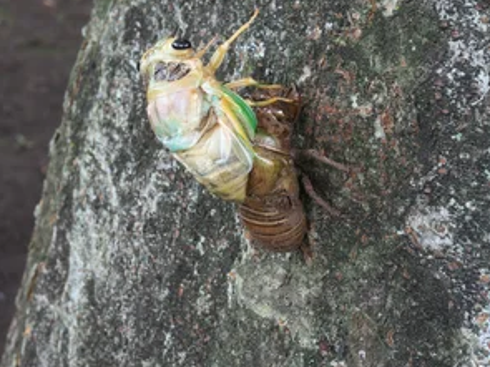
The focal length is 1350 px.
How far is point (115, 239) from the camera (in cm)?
28.8
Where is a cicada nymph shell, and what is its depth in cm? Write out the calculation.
Location: (274, 176)
Edges: (274, 88), (274, 251)
Span in pixels = 251 - 88 = 163 px
True span ~ 3.0 cm
Depth = focal length * true span / span in pixels = 1350 * 3.0 / 163 = 24.8 cm
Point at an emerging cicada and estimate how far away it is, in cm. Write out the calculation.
Location: (231, 138)
Edges: (160, 42), (306, 253)
Span in pixels = sqrt((306 - 160)**2 + (253 - 42)**2) = 257 px
True span ~ 4.7 cm
Depth = focal length * true span / span in pixels = 1350 * 4.7 / 257 = 24.7 cm
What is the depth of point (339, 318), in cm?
24.5
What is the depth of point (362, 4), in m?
0.240
